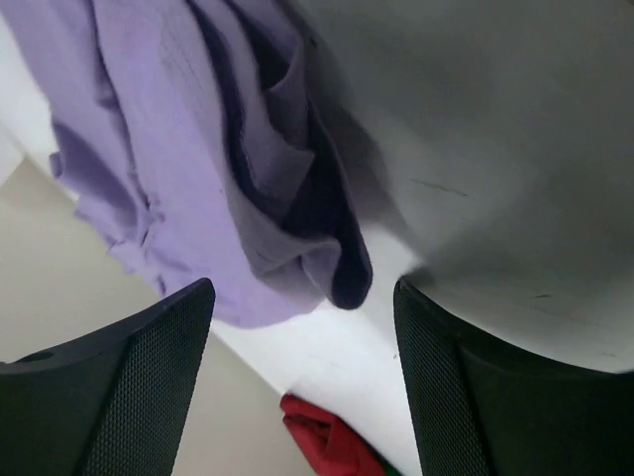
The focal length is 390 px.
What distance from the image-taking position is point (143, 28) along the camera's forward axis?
0.13 m

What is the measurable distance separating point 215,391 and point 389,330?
0.57 metres

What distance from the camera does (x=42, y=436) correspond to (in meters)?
0.06

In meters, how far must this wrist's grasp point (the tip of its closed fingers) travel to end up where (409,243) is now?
0.05

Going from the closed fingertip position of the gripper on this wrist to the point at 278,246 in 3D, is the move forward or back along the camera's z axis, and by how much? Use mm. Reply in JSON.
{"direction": "back", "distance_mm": 49}

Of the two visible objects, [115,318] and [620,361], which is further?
[115,318]

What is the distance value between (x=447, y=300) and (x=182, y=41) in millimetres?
113

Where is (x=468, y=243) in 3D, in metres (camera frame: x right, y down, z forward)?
(0.041, 0.000, 0.105)

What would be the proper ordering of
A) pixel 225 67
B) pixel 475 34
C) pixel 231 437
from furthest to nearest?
pixel 231 437 → pixel 225 67 → pixel 475 34

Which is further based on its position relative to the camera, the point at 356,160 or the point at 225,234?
the point at 225,234

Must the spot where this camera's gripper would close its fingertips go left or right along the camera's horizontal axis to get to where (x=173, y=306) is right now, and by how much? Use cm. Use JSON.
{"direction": "left", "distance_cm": 3.5}

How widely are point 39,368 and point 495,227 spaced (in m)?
0.10

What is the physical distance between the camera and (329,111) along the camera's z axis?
0.342 feet

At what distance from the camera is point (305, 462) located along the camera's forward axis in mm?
670

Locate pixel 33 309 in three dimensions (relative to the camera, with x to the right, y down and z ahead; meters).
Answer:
(-0.466, 0.112, 0.632)

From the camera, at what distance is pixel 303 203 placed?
107 mm

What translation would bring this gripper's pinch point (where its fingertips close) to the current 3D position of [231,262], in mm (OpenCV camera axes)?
(-51, -3, 112)

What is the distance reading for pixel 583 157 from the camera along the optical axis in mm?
70

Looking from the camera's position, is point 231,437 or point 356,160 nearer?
point 356,160

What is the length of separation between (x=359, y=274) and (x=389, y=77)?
0.180 feet

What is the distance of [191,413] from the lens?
0.65 meters

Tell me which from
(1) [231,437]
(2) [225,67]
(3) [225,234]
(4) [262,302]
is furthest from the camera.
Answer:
(1) [231,437]

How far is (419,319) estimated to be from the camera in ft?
0.37

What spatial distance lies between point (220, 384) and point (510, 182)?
680 mm

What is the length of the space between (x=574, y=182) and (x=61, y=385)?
9.8 centimetres

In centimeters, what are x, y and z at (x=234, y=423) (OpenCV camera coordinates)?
(-14.1, 31.0, 66.0)

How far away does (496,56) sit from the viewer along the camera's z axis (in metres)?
0.07
